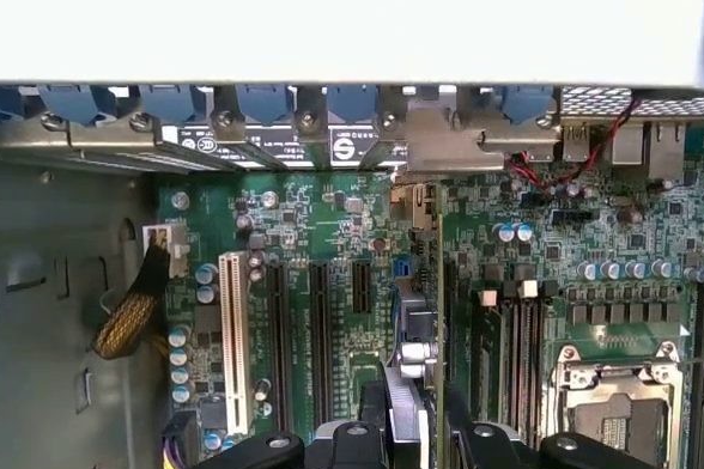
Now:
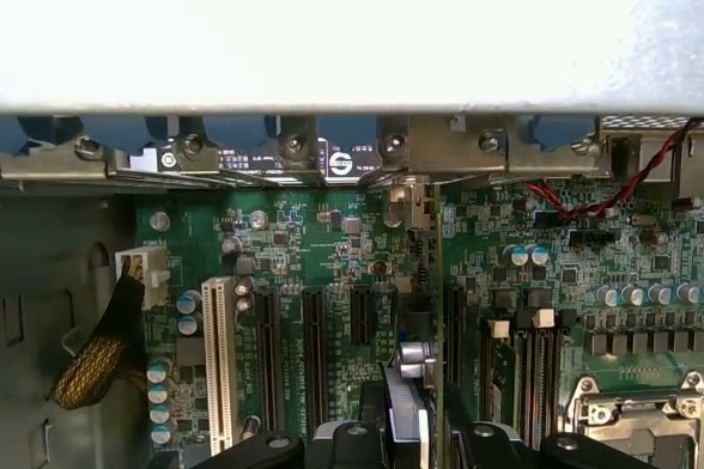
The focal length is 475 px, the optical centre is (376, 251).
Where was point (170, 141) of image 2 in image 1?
[207, 117]
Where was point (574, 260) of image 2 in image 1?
[556, 237]
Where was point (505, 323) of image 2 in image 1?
[493, 293]
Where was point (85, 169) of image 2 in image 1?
[137, 139]
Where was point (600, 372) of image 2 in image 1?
[581, 341]
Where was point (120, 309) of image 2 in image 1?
[151, 271]
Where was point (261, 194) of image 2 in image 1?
[272, 176]
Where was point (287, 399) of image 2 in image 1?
[295, 363]
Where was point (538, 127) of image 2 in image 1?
[506, 103]
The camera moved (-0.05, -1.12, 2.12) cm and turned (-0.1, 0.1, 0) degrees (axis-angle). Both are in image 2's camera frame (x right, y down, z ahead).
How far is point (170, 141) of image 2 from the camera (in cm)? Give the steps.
Match in image 1: (207, 117)
Lens distortion: small
Without the rotation = (207, 117) rotated by (0.1, -0.1, 0) degrees = (206, 116)
Shift in x = 206 - 170 = 36 px
Pixels from centre = 206 - 376 = -170 px
Depth = (focal length · move right - pixels from centre · move ahead) / shift = (475 · (-0.05) - (-170) · 2.12) / 36 = (-23.75 - (-360.4)) / 36 = 336.65 / 36 = 9.4 cm
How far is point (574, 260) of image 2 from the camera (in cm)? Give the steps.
Match in image 1: (556, 237)
Lens distortion: small
Without the rotation = (556, 237) rotated by (0.1, -0.1, 0) degrees = (555, 236)
Shift in y = 236 - 260 = -24 px
Pixels from centre = 236 - 251 = -15 px
Depth = (focal length · move down - pixels from centre · move ahead) / shift = (475 · (-1.12) - (-15) · 2.12) / (-24) = (-532 - (-31.8)) / (-24) = -500.2 / (-24) = 20.8 cm
